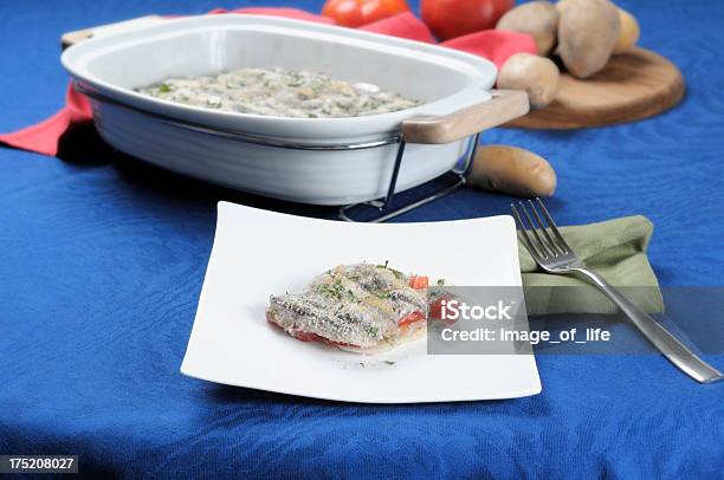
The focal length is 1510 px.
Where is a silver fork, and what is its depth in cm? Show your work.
Position in the image: (570, 263)
Edges: (511, 206), (717, 381)
Size in pixels = √((717 − 511)² + (381 − 206)²) = 270 px
Real size ≈ 17.5 cm
Distance from the camera = focal length × real size / size in pixels = 1510 × 17.5 / 270 = 97.9 cm
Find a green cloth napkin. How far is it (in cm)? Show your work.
Position in the image: (601, 258)
Edges: (525, 292), (645, 254)
Size in pixels = √((645 − 525)² + (292 − 254)²) = 126 px
Real size ≈ 8.1 cm
Distance from the camera = focal length × real size / size in pixels = 1510 × 8.1 / 126 = 97.1 cm
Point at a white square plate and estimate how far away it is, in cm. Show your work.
Position in the image: (327, 369)
Edges: (199, 302), (532, 358)
Size in pixels = √((532 − 199)² + (358 − 302)²) = 338 px
Real size ≈ 20.4 cm
Distance from the camera = focal length × real size / size in pixels = 1510 × 20.4 / 338 = 91.1 cm
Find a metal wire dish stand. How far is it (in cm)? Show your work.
Position in the image: (347, 209)
Edges: (73, 85), (464, 185)
Size in pixels = √((464 − 73)² + (185 − 85)²) = 404 px
Real size ≈ 29.9 cm
Distance from the camera = focal length × real size / size in pixels = 1510 × 29.9 / 404 = 111.8 cm
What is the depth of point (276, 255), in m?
0.973
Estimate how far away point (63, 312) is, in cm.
96.5
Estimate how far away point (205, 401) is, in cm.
86.9
